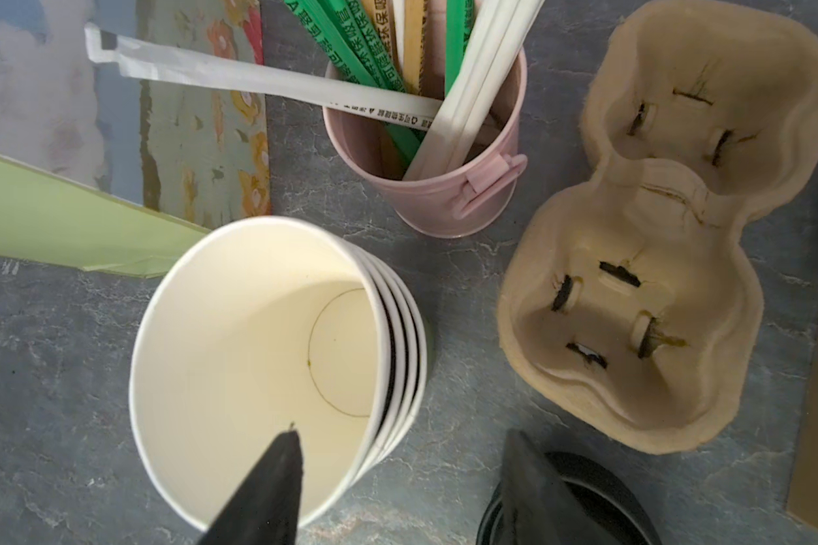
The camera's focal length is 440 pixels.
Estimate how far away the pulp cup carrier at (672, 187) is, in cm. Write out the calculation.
True size ≈ 21.4 cm
Endpoints: (593, 427), (733, 4)
Apparent size = sqrt((733 - 593)^2 + (427 - 4)^2) = 446 px
Depth = focal length * true size / apparent size = 440 * 21.4 / 446 = 21.1 cm
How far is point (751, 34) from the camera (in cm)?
22.9
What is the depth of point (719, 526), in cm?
22.8
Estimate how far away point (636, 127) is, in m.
0.267
